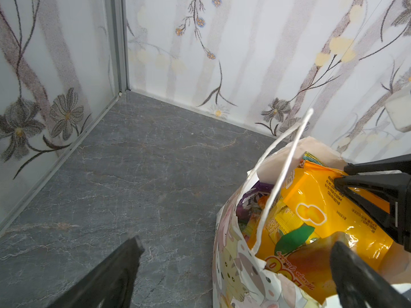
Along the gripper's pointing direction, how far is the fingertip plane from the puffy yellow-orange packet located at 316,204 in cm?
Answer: About 11.9 cm
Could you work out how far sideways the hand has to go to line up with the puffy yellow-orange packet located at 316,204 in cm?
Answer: Right: 10.6 cm
